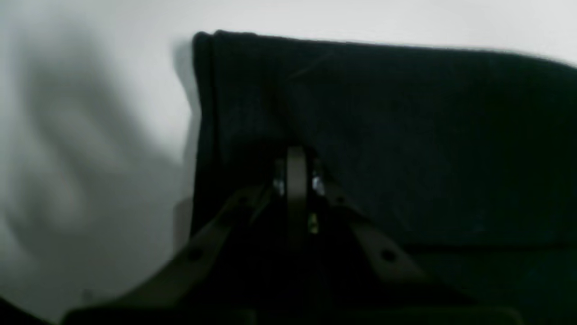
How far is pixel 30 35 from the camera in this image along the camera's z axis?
13.2 centimetres

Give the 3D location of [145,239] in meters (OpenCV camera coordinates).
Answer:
(-0.089, 0.044, 0.147)

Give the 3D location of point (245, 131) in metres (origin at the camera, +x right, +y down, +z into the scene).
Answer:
(-0.025, -0.017, 0.126)

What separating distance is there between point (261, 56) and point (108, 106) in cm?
9.1

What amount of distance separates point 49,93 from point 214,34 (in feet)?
0.326

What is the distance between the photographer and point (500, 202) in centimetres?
13.6

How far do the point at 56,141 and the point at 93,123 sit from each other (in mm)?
26

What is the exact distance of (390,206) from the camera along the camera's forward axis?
133mm

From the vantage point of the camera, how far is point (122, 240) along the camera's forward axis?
0.482 ft

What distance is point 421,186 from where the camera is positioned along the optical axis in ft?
0.435

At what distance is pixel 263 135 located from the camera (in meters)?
0.127

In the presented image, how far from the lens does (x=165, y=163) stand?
0.141 meters

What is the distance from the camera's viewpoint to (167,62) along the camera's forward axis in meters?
0.135

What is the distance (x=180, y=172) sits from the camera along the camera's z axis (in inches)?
5.58

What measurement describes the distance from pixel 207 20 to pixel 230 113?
57 millimetres

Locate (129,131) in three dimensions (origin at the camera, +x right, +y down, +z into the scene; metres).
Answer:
(-0.094, -0.019, 0.139)

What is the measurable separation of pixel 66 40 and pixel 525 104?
266mm

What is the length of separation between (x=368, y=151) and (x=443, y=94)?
0.171 feet
